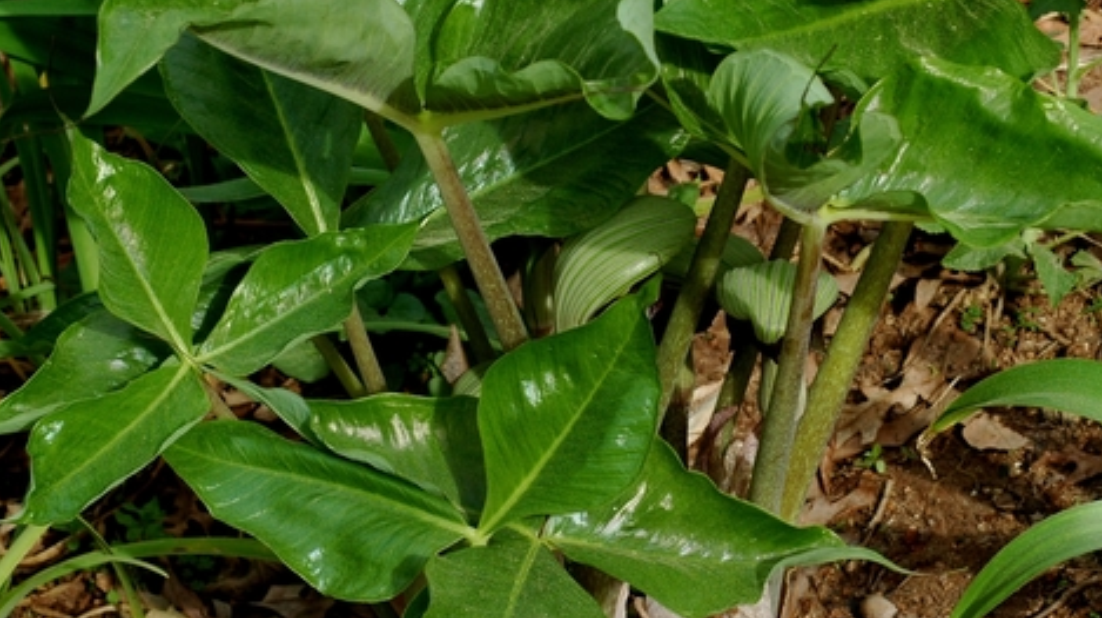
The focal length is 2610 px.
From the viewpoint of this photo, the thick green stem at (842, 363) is 1.30 m away.
